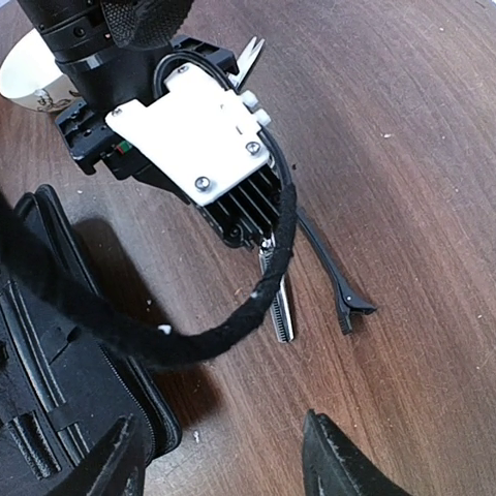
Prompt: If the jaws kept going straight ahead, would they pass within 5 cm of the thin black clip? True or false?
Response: False

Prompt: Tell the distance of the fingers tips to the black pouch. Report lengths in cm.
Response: Roughly 22.0 cm.

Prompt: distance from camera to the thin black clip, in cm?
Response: Close to 21.2 cm.

